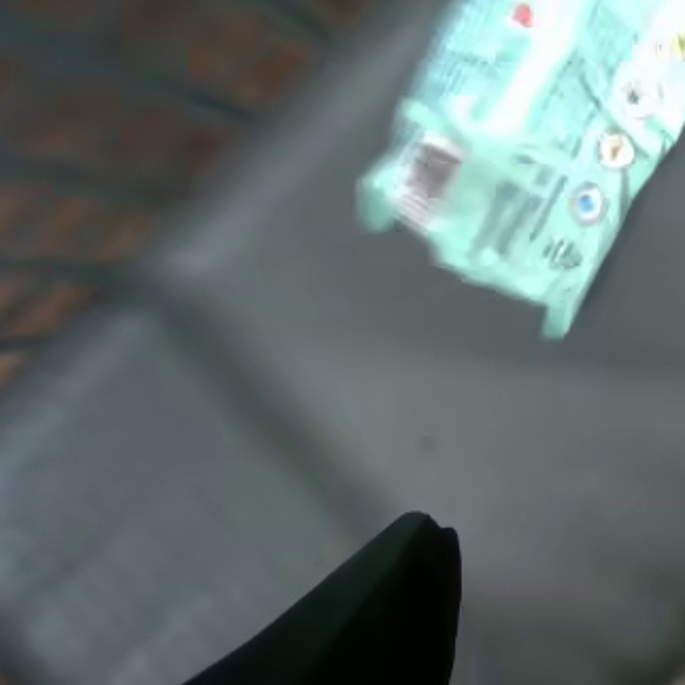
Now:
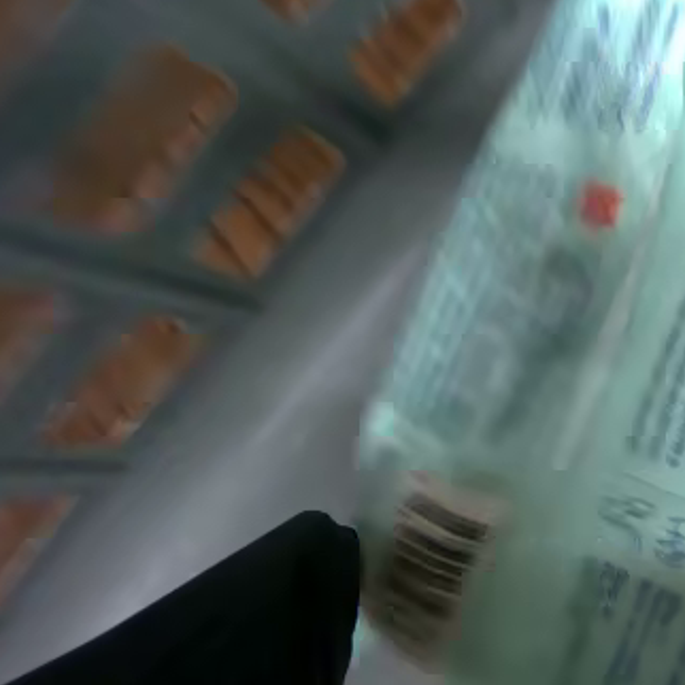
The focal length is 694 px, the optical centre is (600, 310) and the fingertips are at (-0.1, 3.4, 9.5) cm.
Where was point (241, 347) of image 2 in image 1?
[326, 69]
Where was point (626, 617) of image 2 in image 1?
[516, 206]
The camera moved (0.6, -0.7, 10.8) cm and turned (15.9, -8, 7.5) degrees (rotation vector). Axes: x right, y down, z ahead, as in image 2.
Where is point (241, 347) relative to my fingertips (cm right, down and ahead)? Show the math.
In image 1: (326, 69)
Lens distortion: small
Without the rotation = (326, 69) rotated by (-15.9, 8, -7.5) degrees = (429, 304)
Shift in x = 429 - 241 = 188 px
Pixels from centre = 429 - 600 = -171 px
Depth = (focal length × move right - pixels from centre × move ahead) / shift = (694 × 0.6 - (-171) × 10.8) / 188 = (416.4 - (-1846.8)) / 188 = 2263.2 / 188 = 12.0 cm
Right of the camera = (x - centre x) × depth / focal length = (241 - 600) × 12.0 / 694 = -6.2 cm
Down from the camera = (y - centre y) × depth / focal length = (347 - 310) × 12.0 / 694 = 0.6 cm
Offset = (right, down, depth) - fingertips = (-6.2, 0.6, 12.0) - (-0.1, 3.4, 9.5) = (-6.1, -2.8, 2.5) cm
Between the fingers? no
